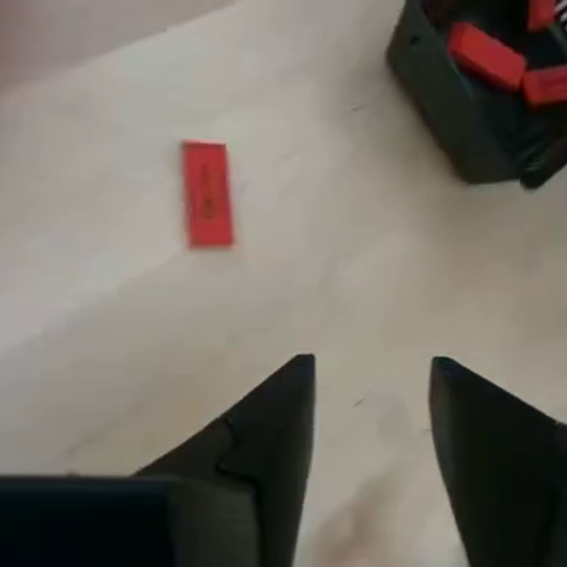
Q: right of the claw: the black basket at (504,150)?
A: yes
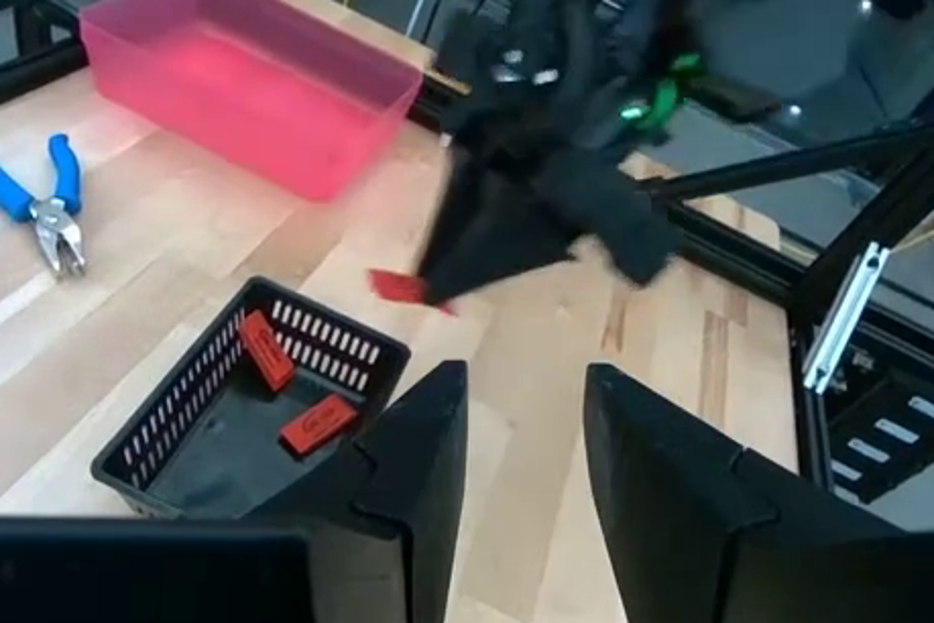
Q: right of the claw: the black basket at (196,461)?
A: no
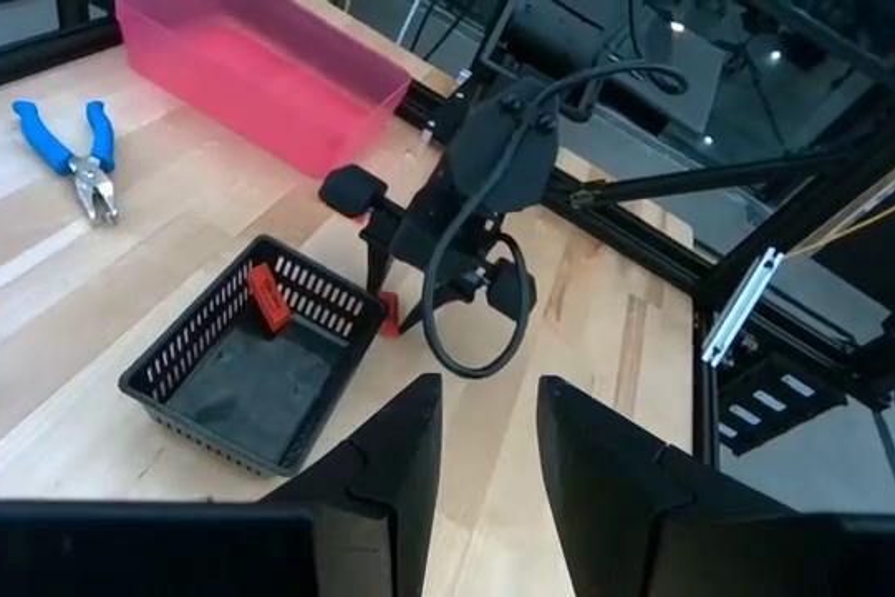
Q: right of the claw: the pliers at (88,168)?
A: no
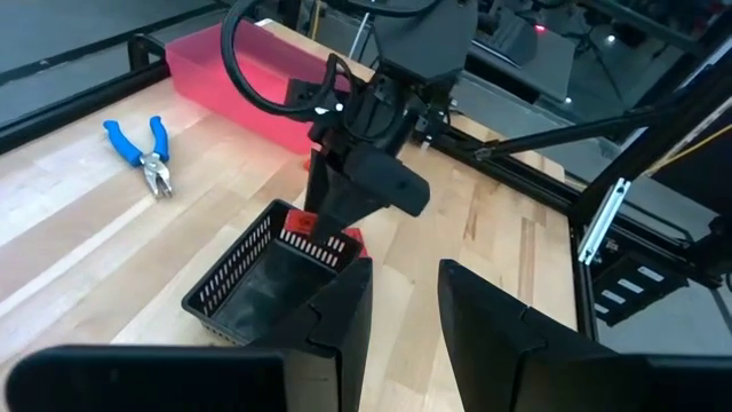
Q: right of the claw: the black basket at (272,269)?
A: no
